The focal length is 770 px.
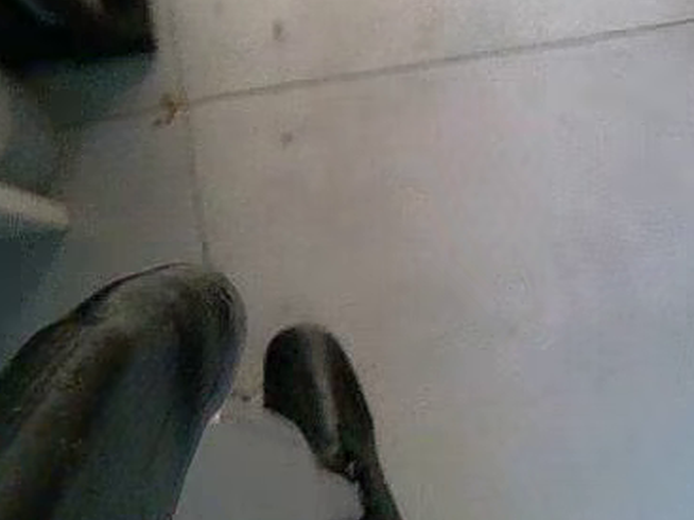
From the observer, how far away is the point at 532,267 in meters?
0.623

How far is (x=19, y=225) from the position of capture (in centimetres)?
62.4

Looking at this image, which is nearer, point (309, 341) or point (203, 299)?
point (203, 299)

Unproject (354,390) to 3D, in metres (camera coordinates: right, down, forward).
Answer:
(0.007, 0.100, 0.602)

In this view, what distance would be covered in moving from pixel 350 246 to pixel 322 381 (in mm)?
118

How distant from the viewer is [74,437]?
6.8 cm

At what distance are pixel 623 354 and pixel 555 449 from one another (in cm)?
9.5

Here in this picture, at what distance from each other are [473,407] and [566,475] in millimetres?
93

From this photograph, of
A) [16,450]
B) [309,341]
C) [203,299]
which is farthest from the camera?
[309,341]

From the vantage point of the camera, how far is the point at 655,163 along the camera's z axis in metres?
0.619

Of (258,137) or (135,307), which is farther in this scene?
(258,137)

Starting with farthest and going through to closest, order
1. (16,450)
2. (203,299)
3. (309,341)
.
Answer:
1. (309,341)
2. (203,299)
3. (16,450)

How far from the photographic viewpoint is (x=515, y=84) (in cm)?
63.5

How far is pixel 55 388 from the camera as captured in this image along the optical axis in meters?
0.070

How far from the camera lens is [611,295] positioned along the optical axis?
61.6cm

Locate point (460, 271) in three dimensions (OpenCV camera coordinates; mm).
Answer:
(94, 9, 626)

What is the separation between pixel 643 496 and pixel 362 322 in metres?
0.268

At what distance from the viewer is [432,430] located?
61.4 cm

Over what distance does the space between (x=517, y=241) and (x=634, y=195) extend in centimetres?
10.8

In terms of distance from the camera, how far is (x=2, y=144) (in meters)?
0.593

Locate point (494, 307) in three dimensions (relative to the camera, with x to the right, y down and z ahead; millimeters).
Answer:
(122, 39, 622)

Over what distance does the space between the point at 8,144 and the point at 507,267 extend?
1.302ft

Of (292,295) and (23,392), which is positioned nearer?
(23,392)
